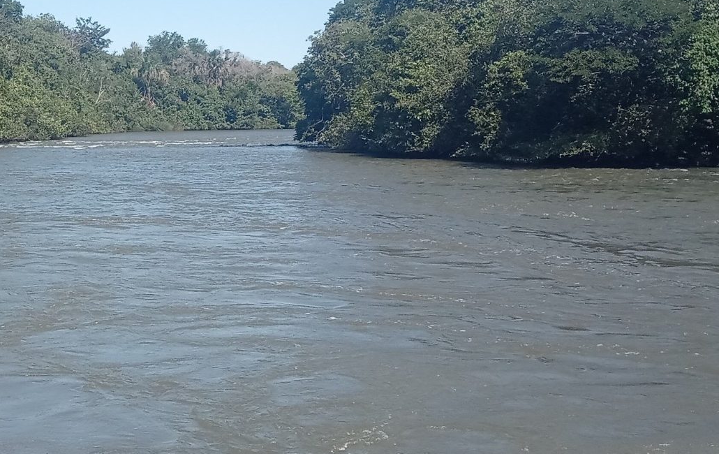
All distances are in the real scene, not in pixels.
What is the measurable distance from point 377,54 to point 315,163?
12.2 metres

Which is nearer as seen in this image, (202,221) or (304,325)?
(304,325)

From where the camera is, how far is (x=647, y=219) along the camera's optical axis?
20019mm

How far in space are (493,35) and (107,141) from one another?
34448 millimetres

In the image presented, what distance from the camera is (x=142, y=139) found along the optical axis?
72224 mm

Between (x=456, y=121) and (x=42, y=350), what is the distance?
109 feet

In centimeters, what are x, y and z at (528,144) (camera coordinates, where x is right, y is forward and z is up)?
(598, 3669, 299)

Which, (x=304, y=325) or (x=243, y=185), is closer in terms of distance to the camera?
(x=304, y=325)

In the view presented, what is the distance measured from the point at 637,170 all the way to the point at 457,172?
5558 mm

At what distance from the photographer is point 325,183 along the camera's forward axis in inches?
1183

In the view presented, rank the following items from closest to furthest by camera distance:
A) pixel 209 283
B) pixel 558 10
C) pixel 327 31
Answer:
pixel 209 283, pixel 558 10, pixel 327 31

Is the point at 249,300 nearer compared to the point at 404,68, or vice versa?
the point at 249,300

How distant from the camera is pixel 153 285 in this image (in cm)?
1264

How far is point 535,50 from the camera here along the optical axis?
36.9 meters

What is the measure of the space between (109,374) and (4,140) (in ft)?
184

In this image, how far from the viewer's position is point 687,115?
32030 millimetres

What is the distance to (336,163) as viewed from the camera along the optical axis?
134 feet

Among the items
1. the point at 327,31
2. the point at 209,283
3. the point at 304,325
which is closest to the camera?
the point at 304,325

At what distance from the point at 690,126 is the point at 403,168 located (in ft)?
31.7

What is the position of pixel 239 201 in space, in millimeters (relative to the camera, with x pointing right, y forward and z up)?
(-2925, 24078, 617)

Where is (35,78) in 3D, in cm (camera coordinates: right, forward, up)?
(-2459, 7329, 1124)

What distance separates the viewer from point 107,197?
24784mm

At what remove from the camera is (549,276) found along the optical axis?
13.7 m
